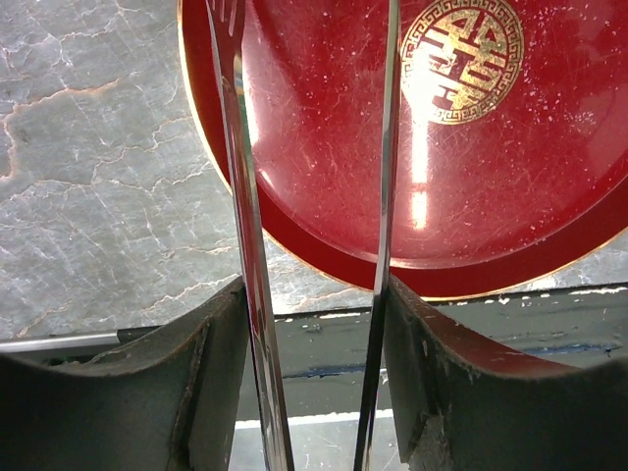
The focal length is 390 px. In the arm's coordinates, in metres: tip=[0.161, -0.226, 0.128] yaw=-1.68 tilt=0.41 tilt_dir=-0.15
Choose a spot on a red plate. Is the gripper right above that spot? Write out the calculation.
Red plate: pixel (513, 182)
Spot straight below the gripper: (312, 189)
Offset right in the picture ≈ 0.132 m
Offset up in the picture ≈ 0.005 m
Picture right, in the arm's axes = (cos(yaw), sin(yaw)) = (cos(-1.68), sin(-1.68)) = (-0.109, -0.994)
Picture up, in the arm's axes = (-sin(yaw), cos(yaw)) = (0.994, -0.109)
Move = offset right × picture right + offset up × picture up = 0.132 × (-0.109, -0.994) + 0.005 × (0.994, -0.109) = (-0.009, -0.132) m
New position = tip + move = (0.161, -0.226) + (-0.009, -0.132) = (0.152, -0.358) m
Length of the move = √((-0.009)² + (-0.132)²) = 0.132 m
Lined up (within 0.02 m)? 0.132 ≥ 0.02, so no
